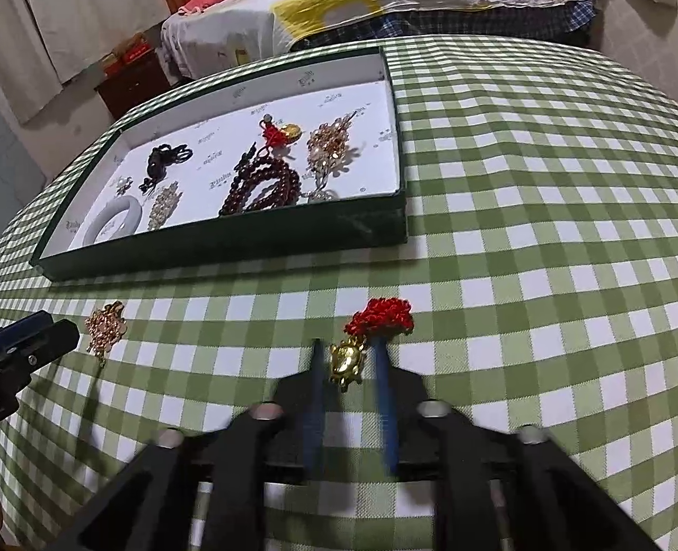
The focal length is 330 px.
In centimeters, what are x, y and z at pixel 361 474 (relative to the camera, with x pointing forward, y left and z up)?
(10.6, -0.8, -7.5)

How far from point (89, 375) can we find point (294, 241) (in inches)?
6.40

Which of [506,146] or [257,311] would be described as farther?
[506,146]

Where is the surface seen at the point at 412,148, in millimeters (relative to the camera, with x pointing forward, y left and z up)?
(201, -49, 84)

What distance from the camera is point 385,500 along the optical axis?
0.322ft

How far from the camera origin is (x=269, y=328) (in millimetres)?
150

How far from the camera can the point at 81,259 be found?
18.4cm

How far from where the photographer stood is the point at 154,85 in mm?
1604

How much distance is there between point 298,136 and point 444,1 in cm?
64.6

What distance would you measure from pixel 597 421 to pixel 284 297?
0.154m

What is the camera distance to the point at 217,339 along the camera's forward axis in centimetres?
15.2

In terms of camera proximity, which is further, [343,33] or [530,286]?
[343,33]

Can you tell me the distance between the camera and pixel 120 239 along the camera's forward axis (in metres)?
0.161

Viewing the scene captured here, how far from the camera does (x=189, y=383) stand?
0.142 metres

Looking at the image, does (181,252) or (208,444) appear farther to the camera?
(181,252)

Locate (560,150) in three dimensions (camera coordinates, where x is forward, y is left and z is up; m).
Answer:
(0.173, -0.151, 0.085)

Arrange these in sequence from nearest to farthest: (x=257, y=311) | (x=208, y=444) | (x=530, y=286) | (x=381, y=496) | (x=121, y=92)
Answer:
(x=208, y=444) < (x=381, y=496) < (x=530, y=286) < (x=257, y=311) < (x=121, y=92)

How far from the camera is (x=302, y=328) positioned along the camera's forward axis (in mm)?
146

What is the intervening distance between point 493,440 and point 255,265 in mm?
143

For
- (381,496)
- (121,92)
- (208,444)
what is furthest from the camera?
(121,92)

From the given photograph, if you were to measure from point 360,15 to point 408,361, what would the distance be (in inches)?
24.73

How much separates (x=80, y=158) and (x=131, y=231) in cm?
43.3

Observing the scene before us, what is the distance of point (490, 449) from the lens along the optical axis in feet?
0.207
